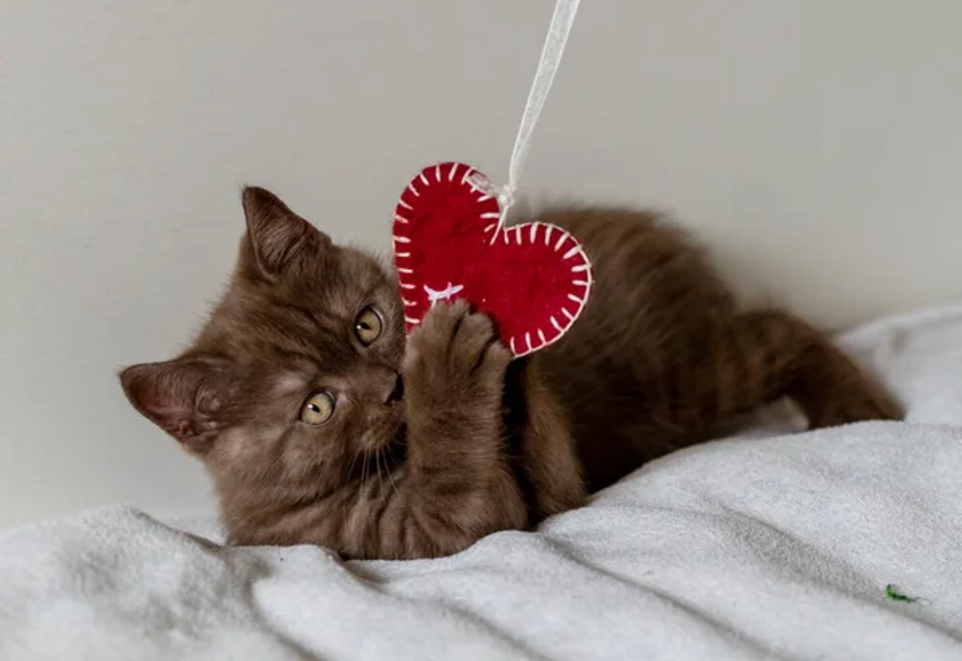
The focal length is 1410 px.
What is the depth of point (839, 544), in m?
0.489
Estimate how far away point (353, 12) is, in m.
0.623
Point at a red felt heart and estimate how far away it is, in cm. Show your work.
Position in the image: (486, 259)
Opposite edges: (398, 204), (576, 316)
Apparent size = √((576 - 398)² + (316 - 204)²) = 210 px
Actual size ≈ 7.3 cm
Distance = focal length × actual size / apparent size = 1410 × 7.3 / 210 = 49.0 cm
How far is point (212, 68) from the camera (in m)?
0.613
